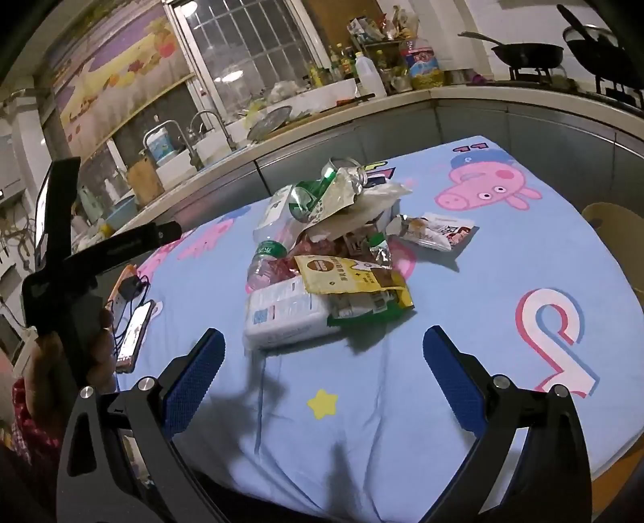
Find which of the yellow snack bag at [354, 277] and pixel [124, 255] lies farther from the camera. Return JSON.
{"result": "yellow snack bag at [354, 277]"}
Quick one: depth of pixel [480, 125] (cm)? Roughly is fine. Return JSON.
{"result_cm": 62}
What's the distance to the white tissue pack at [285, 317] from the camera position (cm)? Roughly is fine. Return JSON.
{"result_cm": 22}
